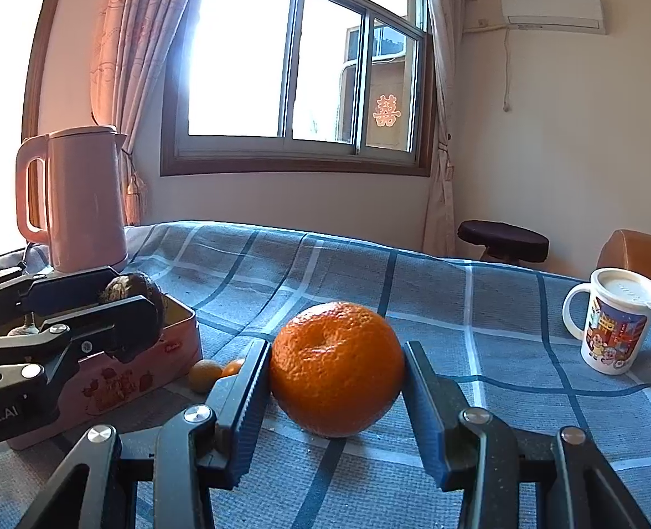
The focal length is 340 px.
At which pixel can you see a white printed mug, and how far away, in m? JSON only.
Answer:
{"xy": [615, 326], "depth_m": 0.251}

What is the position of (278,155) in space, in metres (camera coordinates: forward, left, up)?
(1.508, 0.220, 0.502)

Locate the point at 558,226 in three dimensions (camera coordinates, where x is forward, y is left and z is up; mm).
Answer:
(1962, -1628, 266)

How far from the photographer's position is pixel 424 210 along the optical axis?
242.0 centimetres

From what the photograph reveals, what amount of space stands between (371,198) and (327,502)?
6.337 feet

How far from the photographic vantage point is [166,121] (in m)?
1.087

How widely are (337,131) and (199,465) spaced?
1.942 metres

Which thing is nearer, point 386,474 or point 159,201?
point 386,474

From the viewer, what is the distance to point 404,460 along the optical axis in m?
0.195

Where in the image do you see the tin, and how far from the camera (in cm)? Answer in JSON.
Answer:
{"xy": [131, 373], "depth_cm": 22.1}

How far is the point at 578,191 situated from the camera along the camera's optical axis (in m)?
1.806

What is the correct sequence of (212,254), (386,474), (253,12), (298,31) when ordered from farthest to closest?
(298,31), (253,12), (212,254), (386,474)

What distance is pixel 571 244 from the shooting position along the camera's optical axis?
75.27 inches

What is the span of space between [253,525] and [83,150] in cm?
49.6

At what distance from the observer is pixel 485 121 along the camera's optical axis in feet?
7.242

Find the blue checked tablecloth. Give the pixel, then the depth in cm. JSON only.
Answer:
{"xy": [535, 392], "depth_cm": 25.7}

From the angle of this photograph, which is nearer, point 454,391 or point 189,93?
point 454,391

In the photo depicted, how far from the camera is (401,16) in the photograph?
1.937 meters

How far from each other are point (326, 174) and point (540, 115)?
5.361ft

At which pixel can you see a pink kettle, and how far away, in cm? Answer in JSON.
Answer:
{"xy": [76, 201], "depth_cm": 39.7}

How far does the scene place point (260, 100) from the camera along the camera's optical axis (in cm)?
144.0
